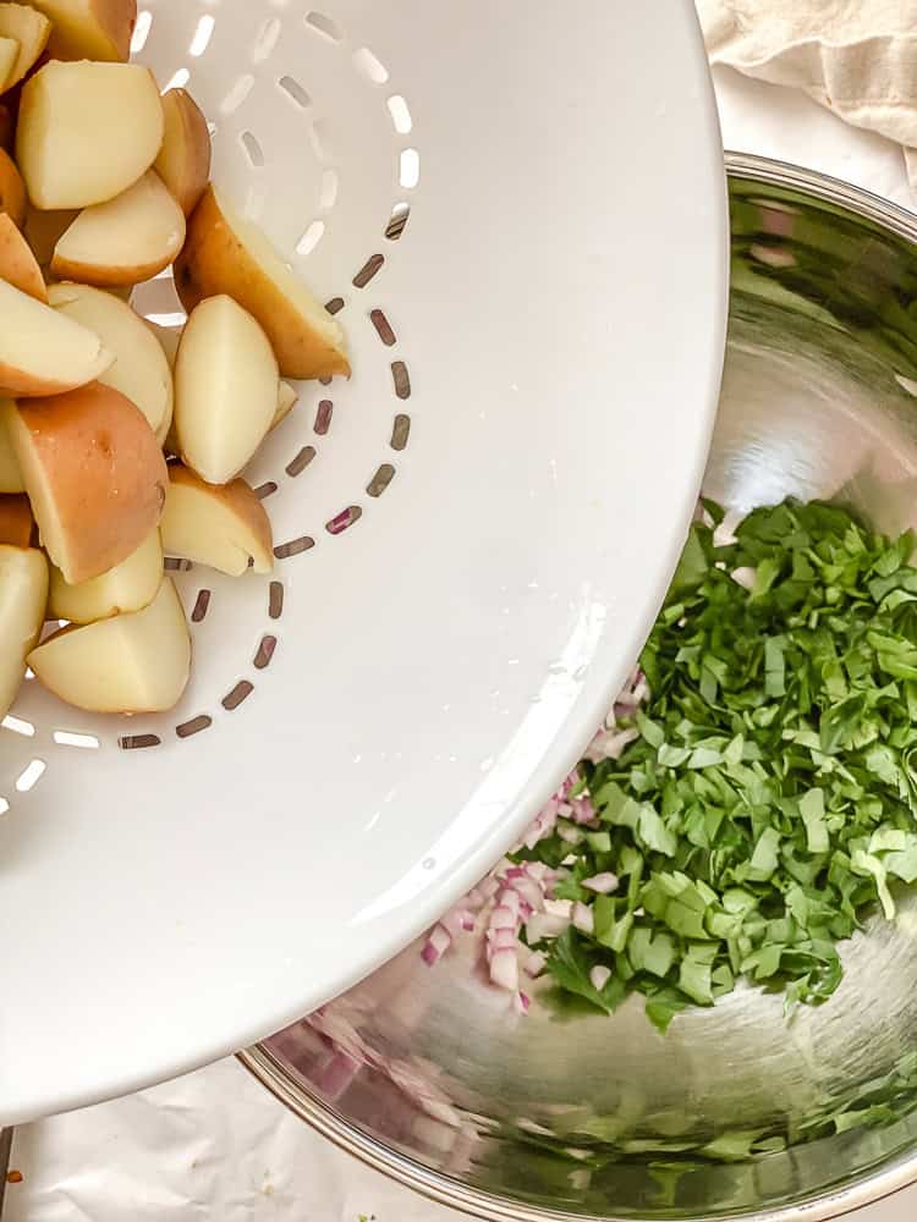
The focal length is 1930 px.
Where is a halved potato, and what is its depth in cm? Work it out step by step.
Position in the image: (258, 289)
Opposite edges: (190, 220), (341, 372)
Apparent span = √((341 − 190)² + (372 − 220)²) = 214 px
Actual span ≈ 5.0 cm
Distance from the camera = focal length × actual span ÷ apparent span = 1930 × 5.0 ÷ 214 = 45.1 cm
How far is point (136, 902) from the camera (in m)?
0.413
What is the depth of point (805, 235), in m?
0.566
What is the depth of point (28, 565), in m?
0.422
